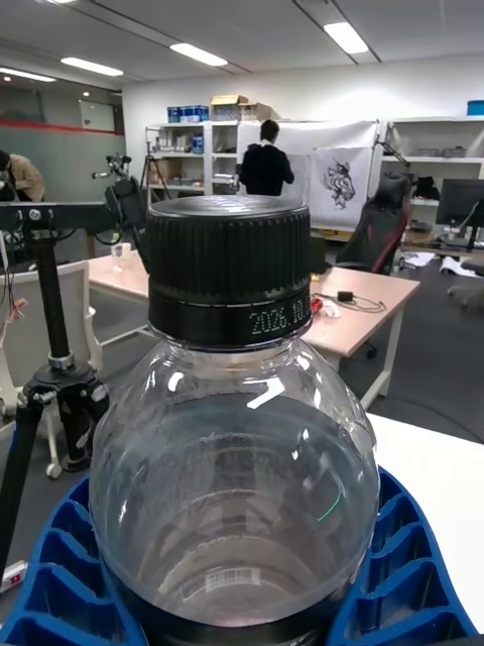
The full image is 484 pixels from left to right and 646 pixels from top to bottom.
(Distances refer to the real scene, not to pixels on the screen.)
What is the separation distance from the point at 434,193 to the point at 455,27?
1.990m

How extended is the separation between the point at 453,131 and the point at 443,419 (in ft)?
16.641

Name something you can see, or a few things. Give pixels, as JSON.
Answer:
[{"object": "black cap", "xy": [230, 270]}, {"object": "PET bottle", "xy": [230, 485]}]

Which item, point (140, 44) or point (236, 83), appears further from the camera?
point (236, 83)

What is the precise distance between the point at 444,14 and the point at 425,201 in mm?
2242

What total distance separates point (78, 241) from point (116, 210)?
18.695 feet

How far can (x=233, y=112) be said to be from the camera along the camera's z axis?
6621 millimetres

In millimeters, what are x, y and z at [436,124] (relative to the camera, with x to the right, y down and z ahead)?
(2849, -2905, 5683)

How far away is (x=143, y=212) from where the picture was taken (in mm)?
695

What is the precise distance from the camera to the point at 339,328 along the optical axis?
1538mm

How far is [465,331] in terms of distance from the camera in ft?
11.191

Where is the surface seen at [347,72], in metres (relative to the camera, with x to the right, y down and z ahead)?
(1.660, -3.903, 6.049)

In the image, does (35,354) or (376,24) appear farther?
(376,24)

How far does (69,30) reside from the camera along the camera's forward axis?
16.690ft

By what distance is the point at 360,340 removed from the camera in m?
1.446

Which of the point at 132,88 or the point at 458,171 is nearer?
the point at 458,171

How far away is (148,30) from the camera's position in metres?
4.975

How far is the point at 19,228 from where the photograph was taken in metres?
0.610
